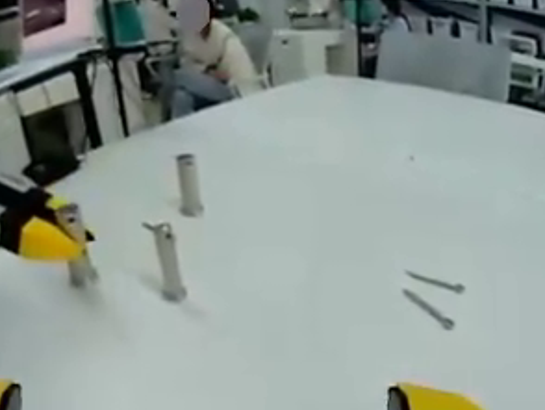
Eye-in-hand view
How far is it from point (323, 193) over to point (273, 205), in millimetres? roughly 65 millimetres
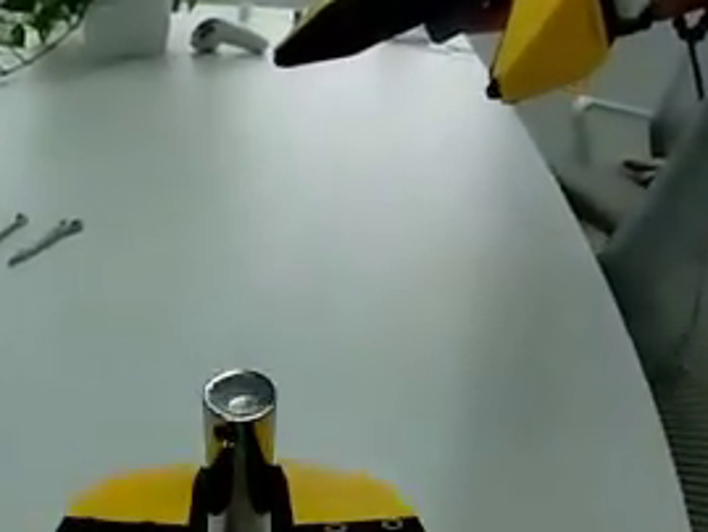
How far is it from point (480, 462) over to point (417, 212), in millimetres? roughly 195 millimetres
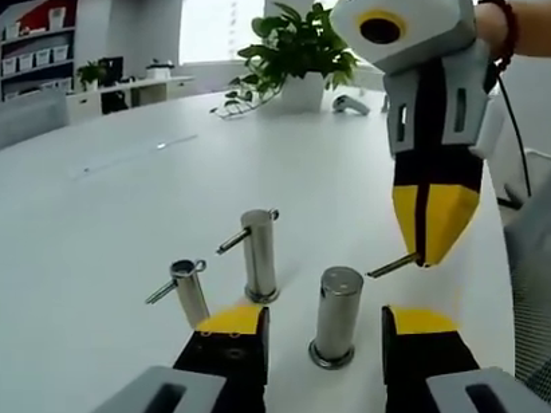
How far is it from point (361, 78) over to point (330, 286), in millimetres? roughly 2488 millimetres
